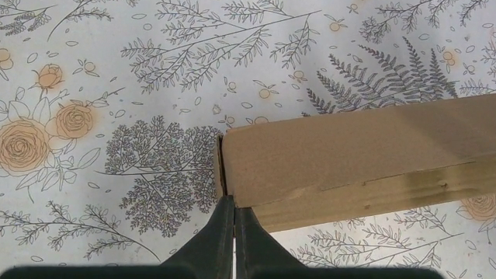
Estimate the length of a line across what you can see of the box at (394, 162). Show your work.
Physical span ≈ 5.7 cm
Edges: (386, 107), (401, 209)
Apparent span = √((401 - 386)² + (209 - 107)²) = 103 px
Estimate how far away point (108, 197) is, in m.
0.24
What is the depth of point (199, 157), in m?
0.26
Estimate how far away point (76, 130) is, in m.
0.25
